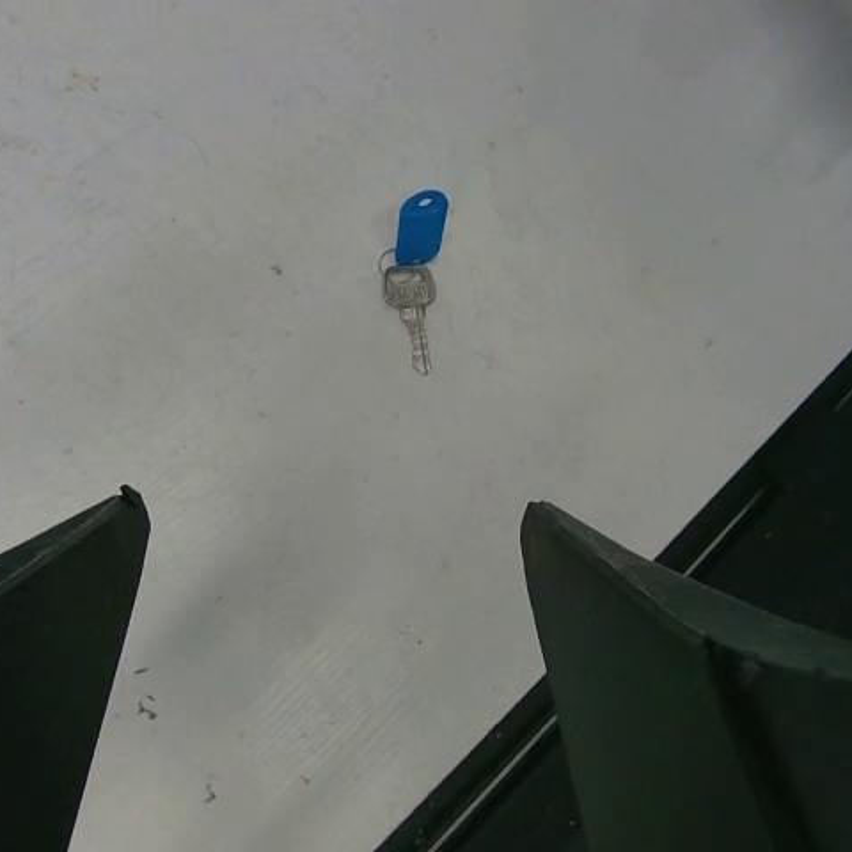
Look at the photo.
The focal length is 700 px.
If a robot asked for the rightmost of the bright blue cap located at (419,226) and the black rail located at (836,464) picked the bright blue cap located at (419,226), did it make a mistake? Yes.
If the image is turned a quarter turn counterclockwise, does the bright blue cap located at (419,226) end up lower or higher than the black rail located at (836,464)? Lower.
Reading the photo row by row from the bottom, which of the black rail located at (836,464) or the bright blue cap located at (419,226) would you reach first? The black rail.
